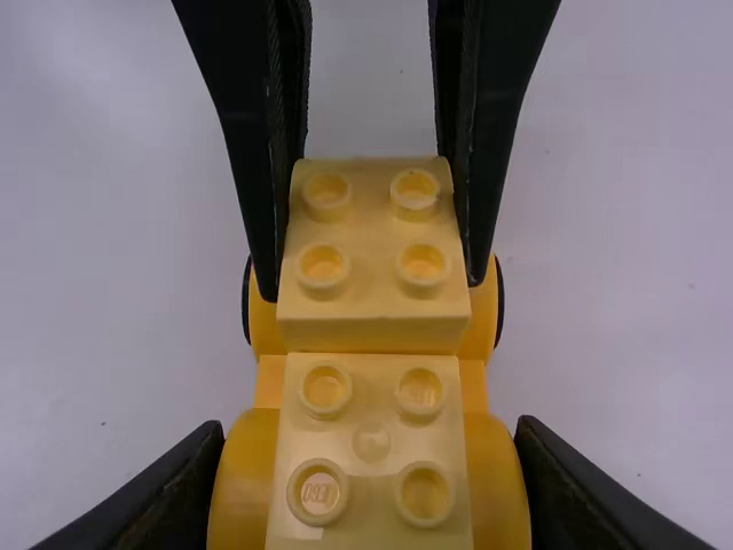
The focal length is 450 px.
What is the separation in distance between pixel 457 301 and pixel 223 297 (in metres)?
0.08

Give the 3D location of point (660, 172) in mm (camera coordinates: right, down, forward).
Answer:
(102, -38, 156)

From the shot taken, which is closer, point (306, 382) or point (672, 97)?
point (306, 382)

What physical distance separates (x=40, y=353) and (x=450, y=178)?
0.12m

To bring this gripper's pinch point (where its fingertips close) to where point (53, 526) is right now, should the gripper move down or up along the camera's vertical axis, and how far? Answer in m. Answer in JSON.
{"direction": "down", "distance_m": 0.021}

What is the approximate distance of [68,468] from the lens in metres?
0.11

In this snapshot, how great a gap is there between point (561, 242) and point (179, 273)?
4.64 inches

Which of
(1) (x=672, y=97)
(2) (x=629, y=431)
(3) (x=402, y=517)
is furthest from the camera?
(1) (x=672, y=97)

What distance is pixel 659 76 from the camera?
18.1cm

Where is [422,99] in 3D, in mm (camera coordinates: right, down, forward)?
(21, -70, 173)

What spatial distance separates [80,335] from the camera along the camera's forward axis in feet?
0.41

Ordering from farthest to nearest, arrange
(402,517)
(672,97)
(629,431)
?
(672,97) → (629,431) → (402,517)

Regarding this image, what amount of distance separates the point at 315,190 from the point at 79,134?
0.414 feet

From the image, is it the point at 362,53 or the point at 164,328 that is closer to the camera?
the point at 164,328

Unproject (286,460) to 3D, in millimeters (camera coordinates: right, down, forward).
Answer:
(-13, 29, 73)

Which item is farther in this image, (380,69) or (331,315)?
(380,69)

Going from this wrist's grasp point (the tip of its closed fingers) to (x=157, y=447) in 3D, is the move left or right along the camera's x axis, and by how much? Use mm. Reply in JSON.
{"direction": "left", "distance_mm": 53}

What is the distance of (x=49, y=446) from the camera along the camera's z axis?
110mm

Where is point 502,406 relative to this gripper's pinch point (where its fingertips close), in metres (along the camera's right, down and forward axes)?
(0.034, -0.002, 0.021)

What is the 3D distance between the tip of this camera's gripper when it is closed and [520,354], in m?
0.05

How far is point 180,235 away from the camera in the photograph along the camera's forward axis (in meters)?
0.14

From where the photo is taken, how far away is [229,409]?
0.11m

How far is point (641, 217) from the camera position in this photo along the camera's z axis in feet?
0.48

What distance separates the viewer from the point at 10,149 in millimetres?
158

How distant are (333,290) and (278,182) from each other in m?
0.02

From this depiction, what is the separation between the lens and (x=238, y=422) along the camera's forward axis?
8.6cm

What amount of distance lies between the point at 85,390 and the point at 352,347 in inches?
3.19
